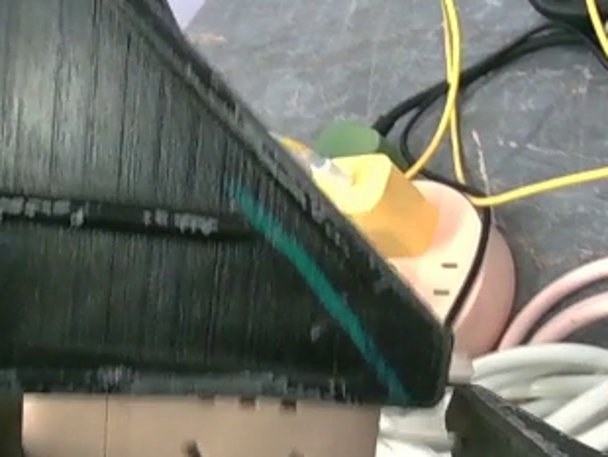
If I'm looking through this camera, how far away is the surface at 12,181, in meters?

0.101m.

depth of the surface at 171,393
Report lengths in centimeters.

10.1cm.

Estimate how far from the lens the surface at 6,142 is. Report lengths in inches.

4.0in.

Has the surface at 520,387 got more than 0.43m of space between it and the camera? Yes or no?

No.

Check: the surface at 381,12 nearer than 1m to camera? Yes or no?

Yes.

